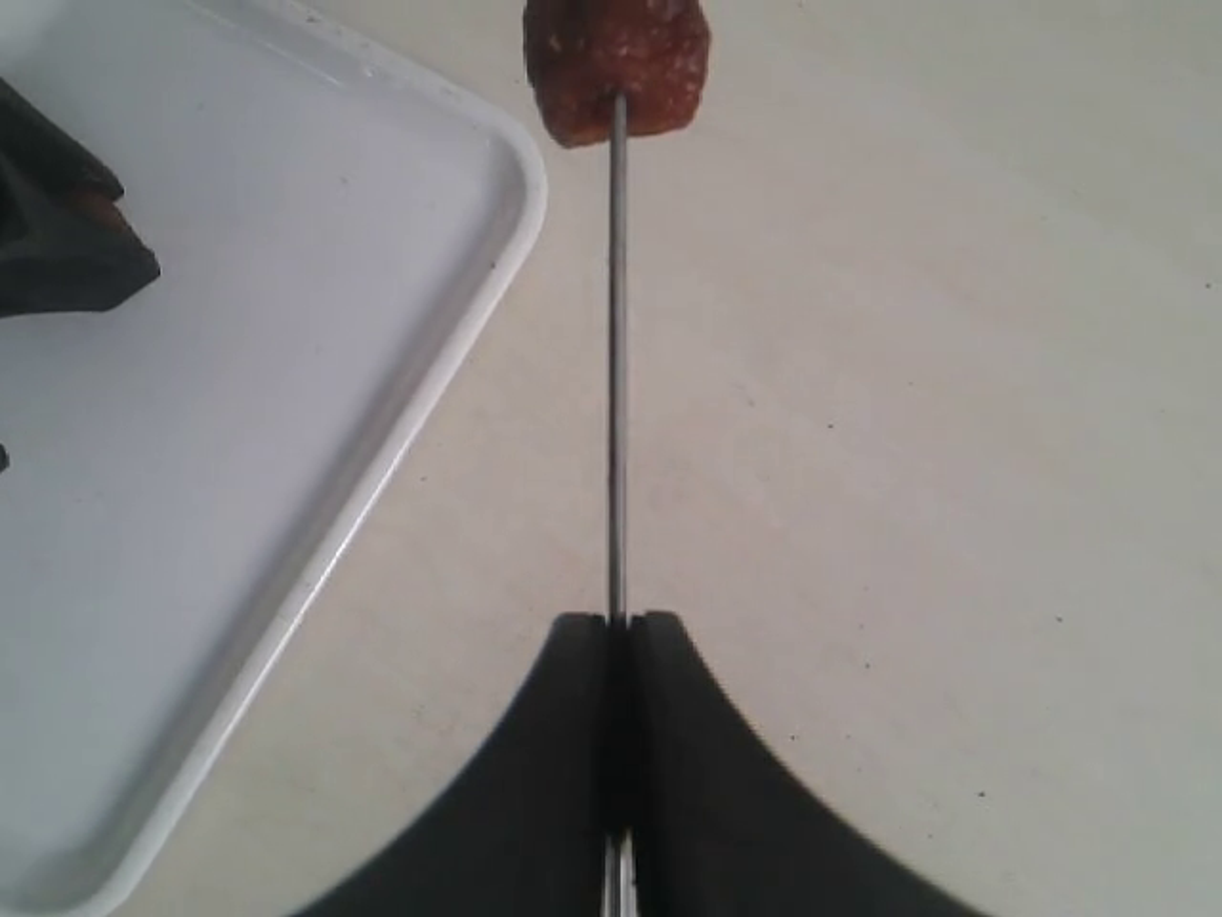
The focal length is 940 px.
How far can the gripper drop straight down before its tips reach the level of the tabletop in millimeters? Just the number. 136
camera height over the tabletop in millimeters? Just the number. 260
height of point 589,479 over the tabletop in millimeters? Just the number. 0
